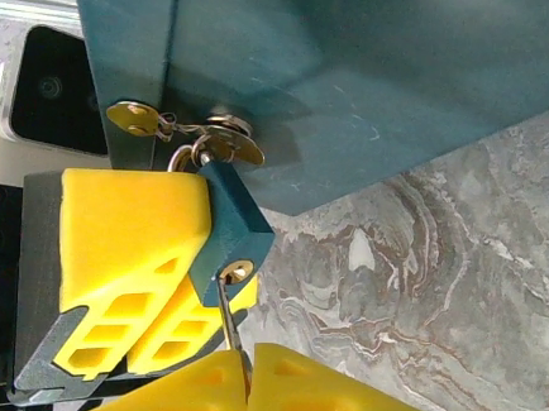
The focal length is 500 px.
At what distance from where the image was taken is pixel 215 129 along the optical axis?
11.5 centimetres

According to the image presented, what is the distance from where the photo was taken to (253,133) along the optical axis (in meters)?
0.123

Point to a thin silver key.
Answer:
[234, 326]

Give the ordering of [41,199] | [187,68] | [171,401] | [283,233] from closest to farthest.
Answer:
1. [171,401]
2. [187,68]
3. [41,199]
4. [283,233]

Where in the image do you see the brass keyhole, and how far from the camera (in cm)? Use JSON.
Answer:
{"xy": [239, 267], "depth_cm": 10.3}

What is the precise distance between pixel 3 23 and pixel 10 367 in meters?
0.768

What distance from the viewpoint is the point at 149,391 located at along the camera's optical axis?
75mm

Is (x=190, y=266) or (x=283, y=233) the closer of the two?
(x=190, y=266)

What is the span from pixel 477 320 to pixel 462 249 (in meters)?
0.021

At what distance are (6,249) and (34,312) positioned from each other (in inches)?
1.48

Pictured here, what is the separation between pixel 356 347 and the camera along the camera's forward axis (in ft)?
0.684

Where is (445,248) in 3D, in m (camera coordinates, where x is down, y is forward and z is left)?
(0.013, 0.158, -0.053)

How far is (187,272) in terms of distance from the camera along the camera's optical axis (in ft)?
0.357

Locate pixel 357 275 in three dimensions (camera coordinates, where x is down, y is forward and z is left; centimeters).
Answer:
(2.9, 21.1, -3.4)

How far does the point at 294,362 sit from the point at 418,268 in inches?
3.82

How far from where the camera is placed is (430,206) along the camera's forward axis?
0.546 feet

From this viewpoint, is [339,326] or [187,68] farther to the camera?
[339,326]

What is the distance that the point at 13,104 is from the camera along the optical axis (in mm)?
150

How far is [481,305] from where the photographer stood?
0.143 m

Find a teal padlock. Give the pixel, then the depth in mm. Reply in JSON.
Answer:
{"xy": [237, 223], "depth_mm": 98}
